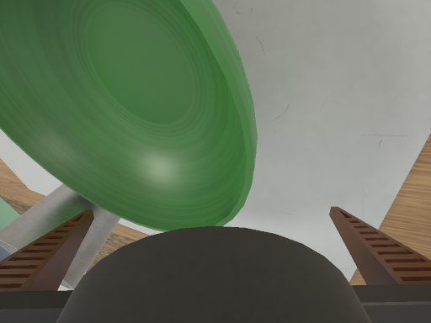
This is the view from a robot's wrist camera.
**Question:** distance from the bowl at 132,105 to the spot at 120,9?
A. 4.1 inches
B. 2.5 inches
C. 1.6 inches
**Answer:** B

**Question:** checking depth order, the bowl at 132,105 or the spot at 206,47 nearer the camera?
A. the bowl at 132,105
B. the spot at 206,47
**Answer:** B

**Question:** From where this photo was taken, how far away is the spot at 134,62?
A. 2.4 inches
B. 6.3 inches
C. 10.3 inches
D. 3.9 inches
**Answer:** B

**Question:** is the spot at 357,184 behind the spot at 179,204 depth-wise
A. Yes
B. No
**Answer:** B

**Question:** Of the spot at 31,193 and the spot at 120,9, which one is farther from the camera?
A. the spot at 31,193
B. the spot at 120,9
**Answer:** A

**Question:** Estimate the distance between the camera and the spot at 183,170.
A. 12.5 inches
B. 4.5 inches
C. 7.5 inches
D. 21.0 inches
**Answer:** C

